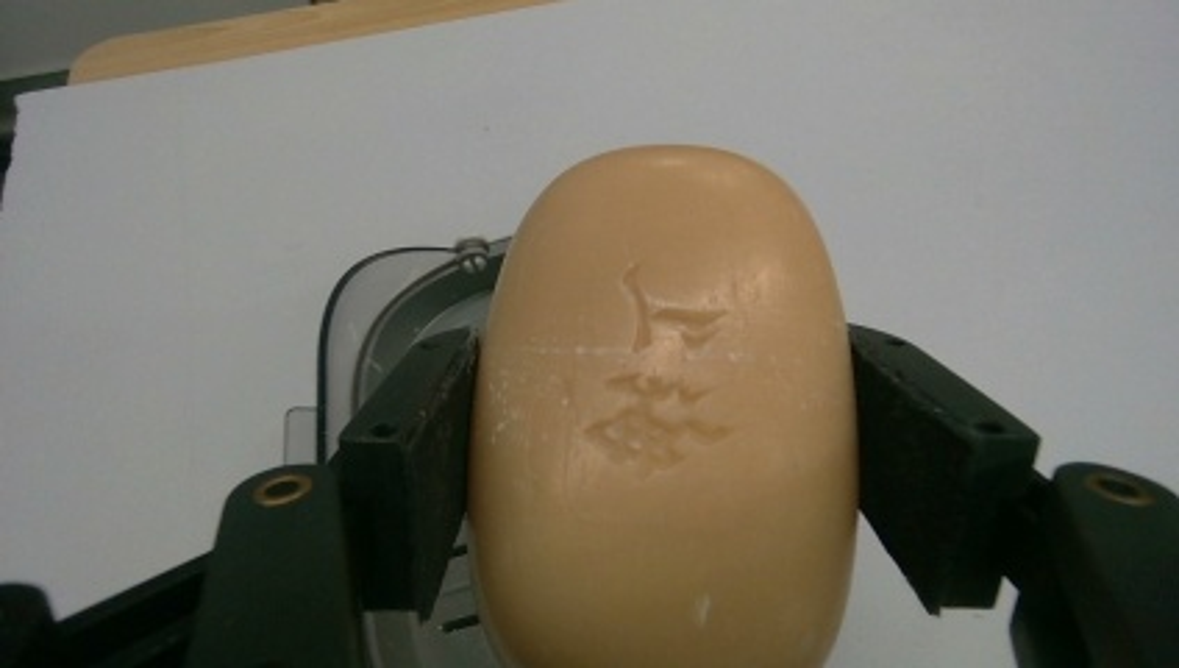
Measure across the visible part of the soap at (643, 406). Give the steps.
Real size ≈ 5.3 cm
Opposite edges: (474, 406), (852, 406)
Apparent size = 852 - 474 = 378 px
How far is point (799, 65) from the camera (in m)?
0.296
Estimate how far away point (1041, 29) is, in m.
0.315
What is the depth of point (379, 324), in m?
0.168
